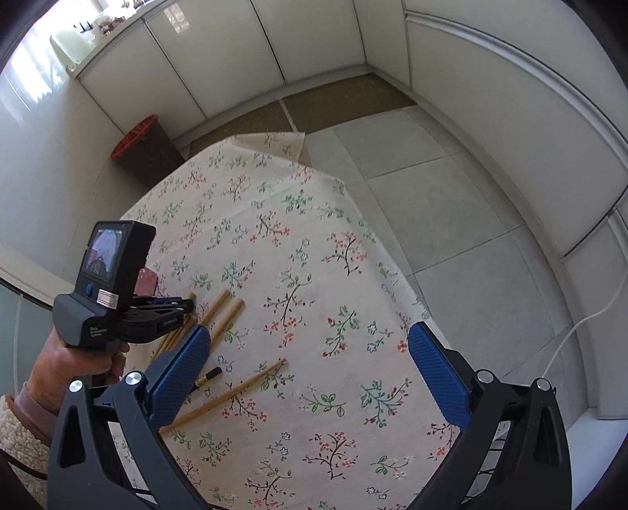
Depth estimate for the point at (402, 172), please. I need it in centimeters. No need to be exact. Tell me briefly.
From the viewpoint of this photo, the point at (402, 172) is 62 centimeters away.
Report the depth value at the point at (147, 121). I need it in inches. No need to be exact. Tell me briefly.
The point at (147, 121) appears at a camera distance of 30 inches.
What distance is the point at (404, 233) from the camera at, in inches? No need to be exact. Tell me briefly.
The camera sees the point at (404, 233) at a depth of 21 inches.
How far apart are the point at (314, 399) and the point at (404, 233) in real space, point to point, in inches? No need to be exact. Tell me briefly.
The 3D distance between the point at (314, 399) and the point at (404, 233) comes to 18 inches.
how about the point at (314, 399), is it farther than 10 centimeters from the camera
Yes.
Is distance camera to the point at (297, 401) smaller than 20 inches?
Yes.
